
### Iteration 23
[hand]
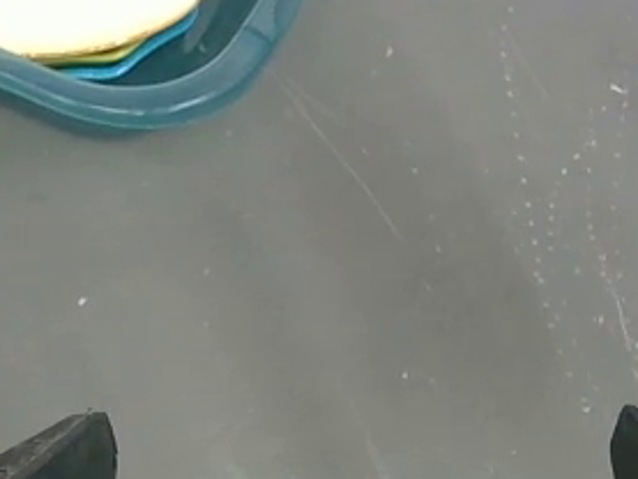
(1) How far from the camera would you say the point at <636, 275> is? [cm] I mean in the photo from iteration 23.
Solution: 55

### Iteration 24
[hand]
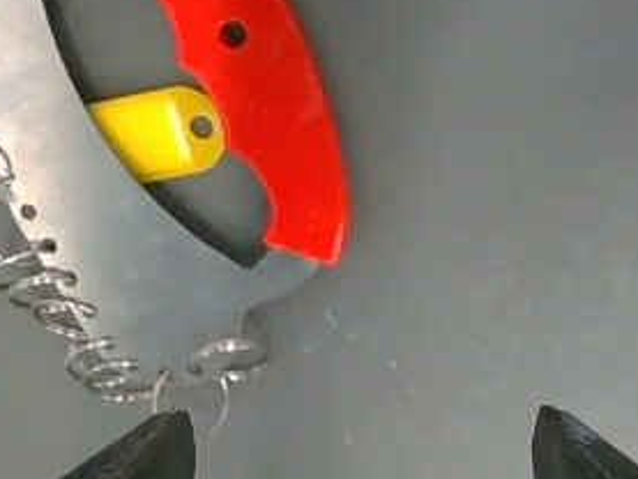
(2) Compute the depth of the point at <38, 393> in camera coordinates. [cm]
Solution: 27

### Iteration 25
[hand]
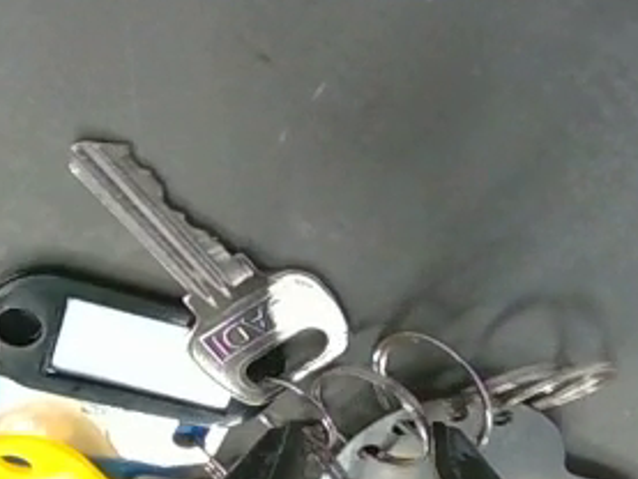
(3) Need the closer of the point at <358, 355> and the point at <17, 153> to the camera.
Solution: point at <17, 153>
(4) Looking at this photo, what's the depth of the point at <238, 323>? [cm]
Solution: 14
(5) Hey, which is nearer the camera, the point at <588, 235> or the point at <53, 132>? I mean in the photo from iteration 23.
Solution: point at <53, 132>
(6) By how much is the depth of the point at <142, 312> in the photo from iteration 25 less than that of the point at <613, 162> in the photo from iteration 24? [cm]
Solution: 7

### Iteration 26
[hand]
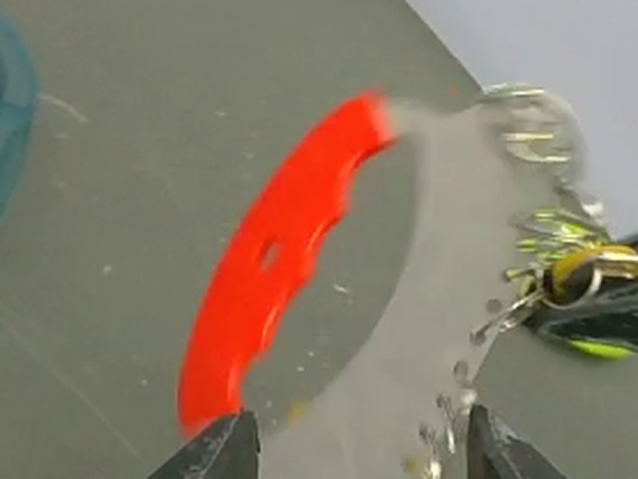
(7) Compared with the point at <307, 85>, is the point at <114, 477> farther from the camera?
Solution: No.
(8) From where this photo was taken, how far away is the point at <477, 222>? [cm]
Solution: 25

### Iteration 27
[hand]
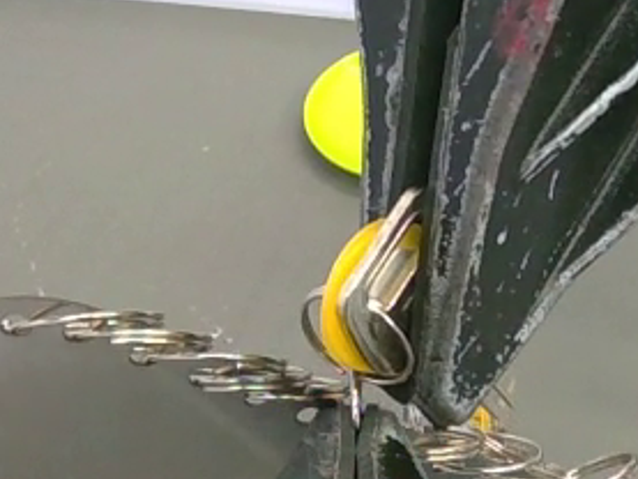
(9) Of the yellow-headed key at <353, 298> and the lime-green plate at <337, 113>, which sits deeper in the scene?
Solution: lime-green plate
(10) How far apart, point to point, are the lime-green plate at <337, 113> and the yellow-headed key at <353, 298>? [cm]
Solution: 54
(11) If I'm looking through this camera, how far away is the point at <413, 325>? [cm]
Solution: 12

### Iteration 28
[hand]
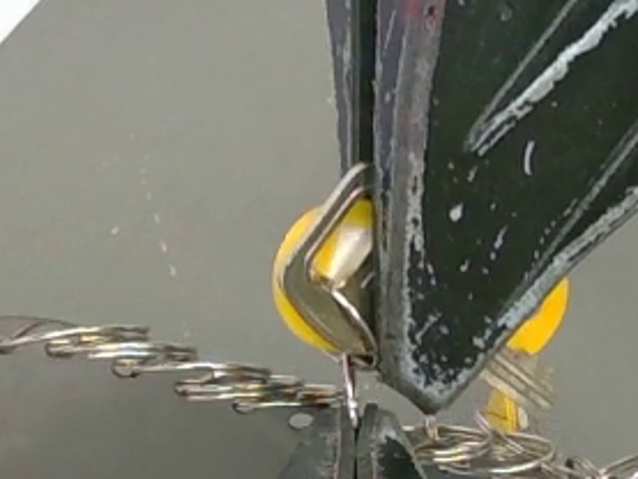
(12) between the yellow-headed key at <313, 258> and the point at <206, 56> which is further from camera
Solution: point at <206, 56>
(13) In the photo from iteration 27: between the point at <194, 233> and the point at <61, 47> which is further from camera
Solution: point at <61, 47>
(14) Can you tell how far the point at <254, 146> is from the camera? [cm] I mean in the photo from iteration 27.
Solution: 65
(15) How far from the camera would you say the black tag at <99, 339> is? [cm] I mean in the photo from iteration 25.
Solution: 14
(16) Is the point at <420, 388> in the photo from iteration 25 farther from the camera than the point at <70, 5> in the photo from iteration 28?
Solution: No.
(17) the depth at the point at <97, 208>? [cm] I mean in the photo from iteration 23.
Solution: 46
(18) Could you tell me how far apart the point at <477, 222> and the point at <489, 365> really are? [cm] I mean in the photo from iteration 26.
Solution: 40
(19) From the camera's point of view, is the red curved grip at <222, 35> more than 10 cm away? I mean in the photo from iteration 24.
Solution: Yes.
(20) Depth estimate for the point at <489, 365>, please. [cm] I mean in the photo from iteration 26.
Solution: 63
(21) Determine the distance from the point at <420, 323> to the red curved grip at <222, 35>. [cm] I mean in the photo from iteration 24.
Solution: 9
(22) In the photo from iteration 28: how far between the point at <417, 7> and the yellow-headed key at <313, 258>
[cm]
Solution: 4
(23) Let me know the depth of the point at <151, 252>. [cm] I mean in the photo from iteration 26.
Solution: 56
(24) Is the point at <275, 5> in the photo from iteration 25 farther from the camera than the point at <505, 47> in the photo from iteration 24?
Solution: No.
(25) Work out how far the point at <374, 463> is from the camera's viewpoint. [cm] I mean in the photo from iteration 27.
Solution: 11
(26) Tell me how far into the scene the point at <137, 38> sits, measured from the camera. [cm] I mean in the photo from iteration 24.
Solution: 23
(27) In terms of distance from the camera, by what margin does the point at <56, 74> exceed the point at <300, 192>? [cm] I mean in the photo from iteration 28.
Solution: 15
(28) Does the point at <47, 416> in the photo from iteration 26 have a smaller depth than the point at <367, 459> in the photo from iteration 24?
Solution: No.
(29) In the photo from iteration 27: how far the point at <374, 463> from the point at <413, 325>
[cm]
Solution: 2
